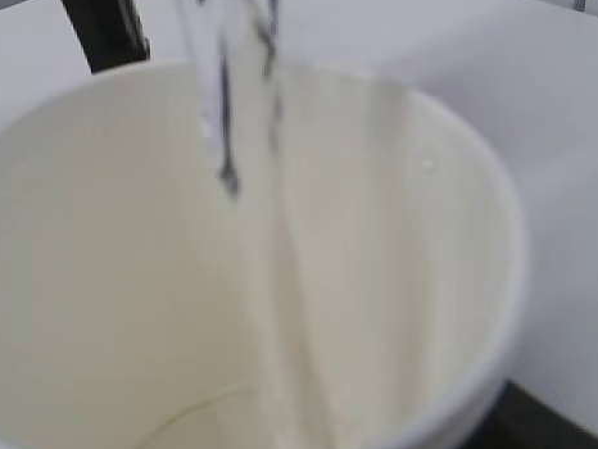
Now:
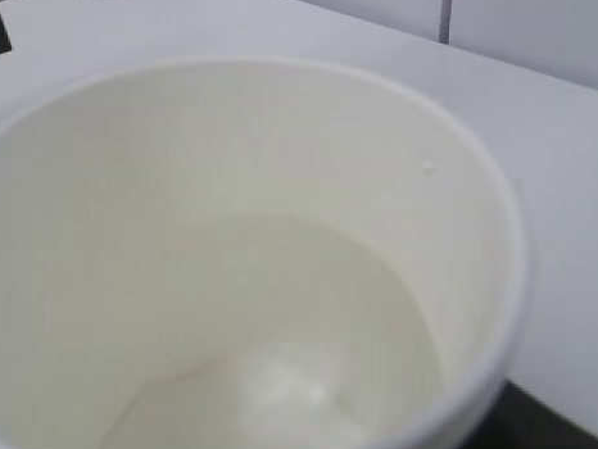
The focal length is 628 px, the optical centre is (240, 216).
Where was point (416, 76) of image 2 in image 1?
[548, 43]
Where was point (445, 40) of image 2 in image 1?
[581, 5]
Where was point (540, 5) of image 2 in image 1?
out of view
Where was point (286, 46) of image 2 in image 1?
[402, 12]
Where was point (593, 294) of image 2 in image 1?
out of view
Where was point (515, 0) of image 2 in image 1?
out of view
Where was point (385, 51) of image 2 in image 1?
[512, 17]
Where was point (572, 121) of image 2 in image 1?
out of view
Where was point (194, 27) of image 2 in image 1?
out of view
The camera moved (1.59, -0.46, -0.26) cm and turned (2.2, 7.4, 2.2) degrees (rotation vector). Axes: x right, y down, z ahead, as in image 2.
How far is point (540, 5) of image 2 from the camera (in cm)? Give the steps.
Same point in image 1: out of view, so can't triangulate
Depth by eye ~ 35.9 cm
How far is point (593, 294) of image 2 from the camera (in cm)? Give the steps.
Same point in image 1: out of view, so can't triangulate
Depth by eye ~ 23.8 cm
